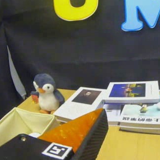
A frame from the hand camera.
By my estimate, the plush penguin at (46, 93) is 76 cm from the camera.
By my estimate, the point at (80, 46) is 95 cm from the camera.
By my estimate, the point at (21, 4) is 98 cm from the camera.
By my estimate, the point at (138, 138) is 54 cm from the camera.
By my estimate, the point at (122, 109) is 68 cm from the camera.
